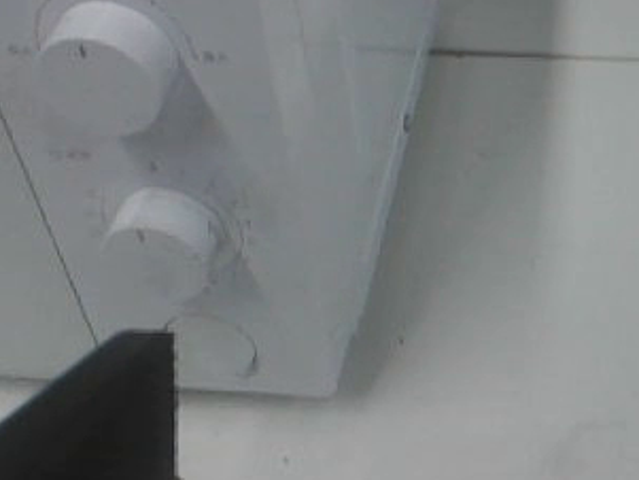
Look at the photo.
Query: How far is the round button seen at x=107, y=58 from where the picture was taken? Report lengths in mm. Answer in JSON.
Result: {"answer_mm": 304}
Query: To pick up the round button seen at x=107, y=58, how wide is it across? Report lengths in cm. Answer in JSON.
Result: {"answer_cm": 3.6}
